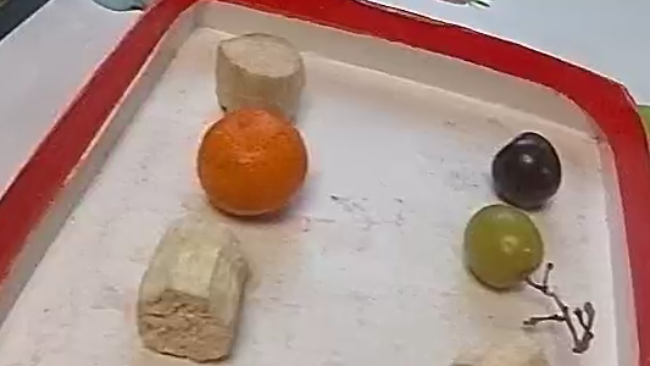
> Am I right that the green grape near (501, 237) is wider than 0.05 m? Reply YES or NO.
NO
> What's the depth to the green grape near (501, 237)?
0.234 m
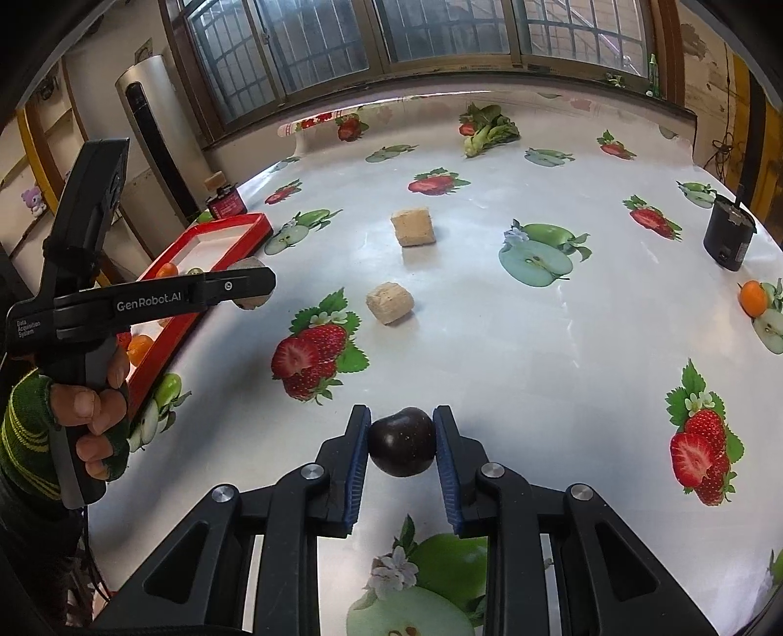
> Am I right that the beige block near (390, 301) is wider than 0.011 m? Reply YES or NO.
YES
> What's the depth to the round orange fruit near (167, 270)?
0.312 m
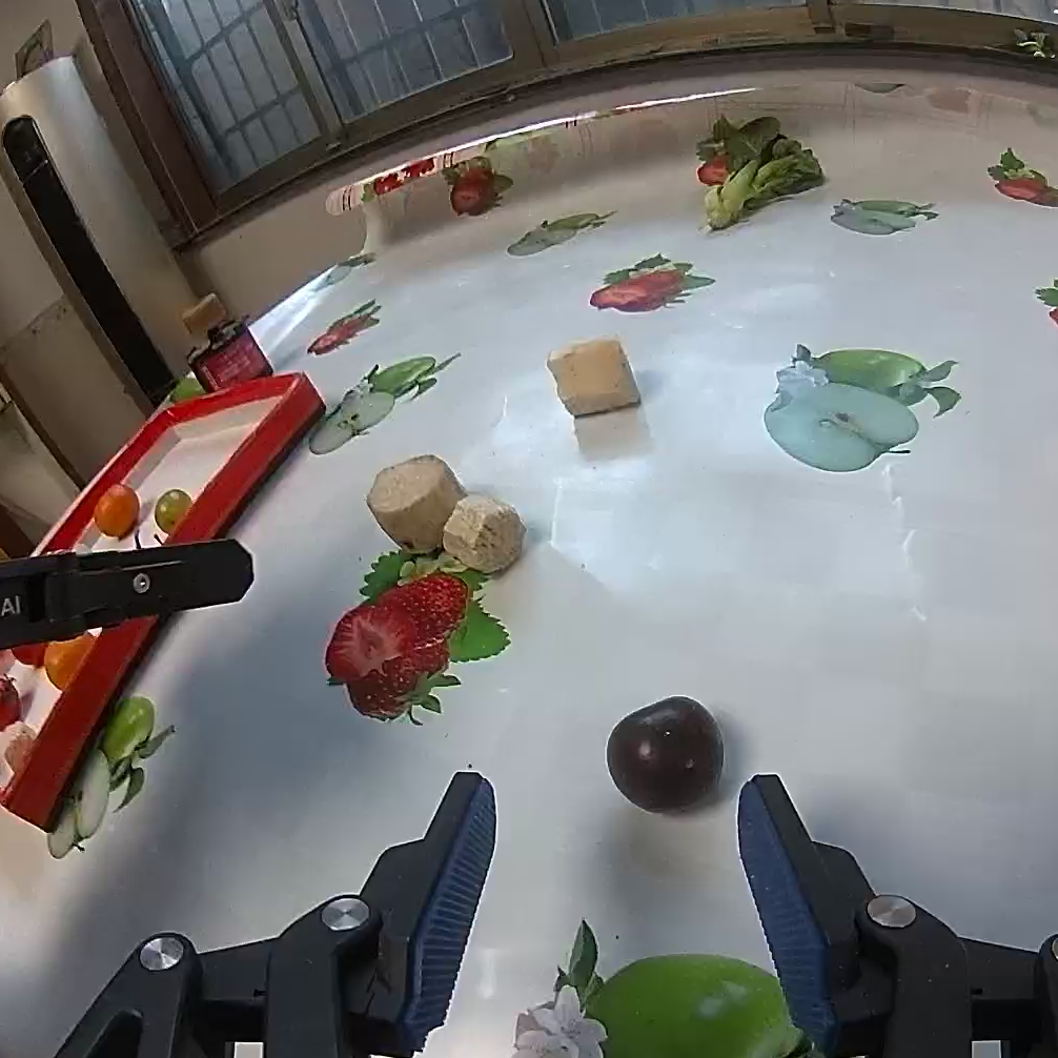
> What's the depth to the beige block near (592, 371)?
0.254 m
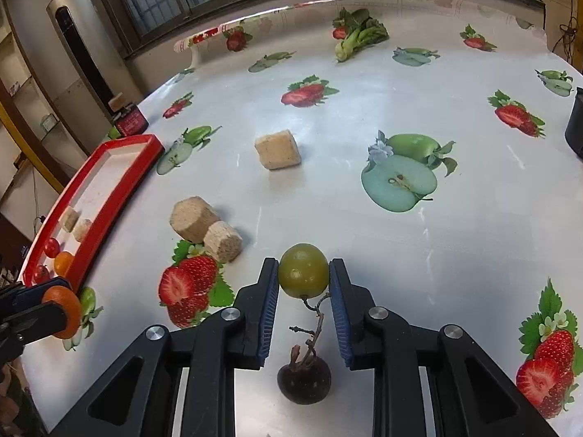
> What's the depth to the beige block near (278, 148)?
0.207 m
